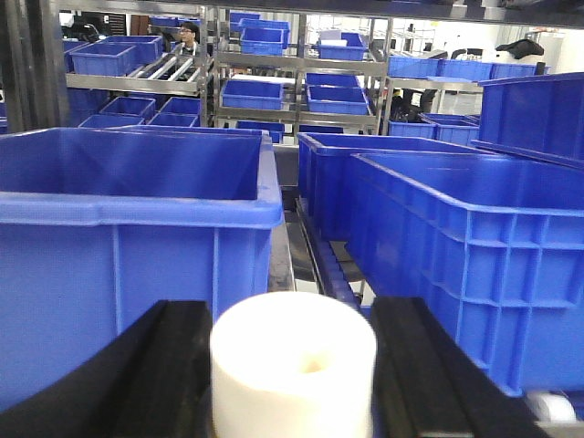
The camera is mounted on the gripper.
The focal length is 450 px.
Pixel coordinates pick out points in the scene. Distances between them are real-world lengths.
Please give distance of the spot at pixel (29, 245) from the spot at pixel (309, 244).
approx 54.1 cm

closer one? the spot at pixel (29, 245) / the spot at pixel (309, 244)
The closer one is the spot at pixel (29, 245).

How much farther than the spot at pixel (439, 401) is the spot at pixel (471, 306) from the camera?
30.2 cm, approximately.

